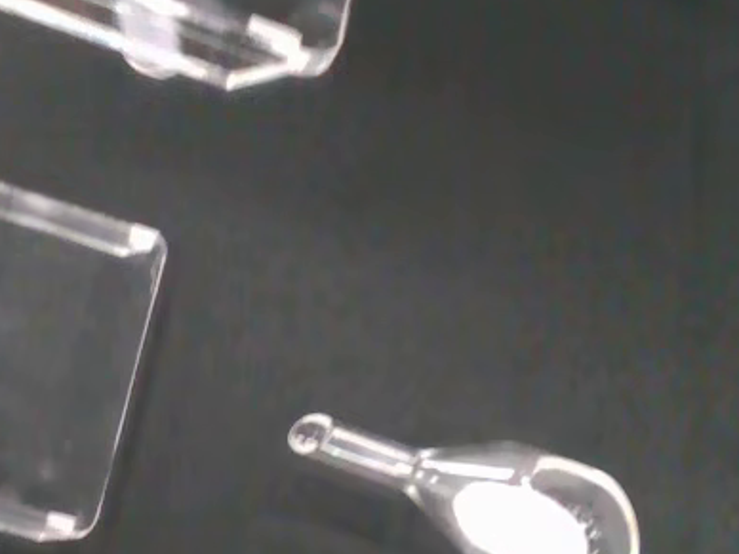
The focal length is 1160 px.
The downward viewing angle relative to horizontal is 54°.
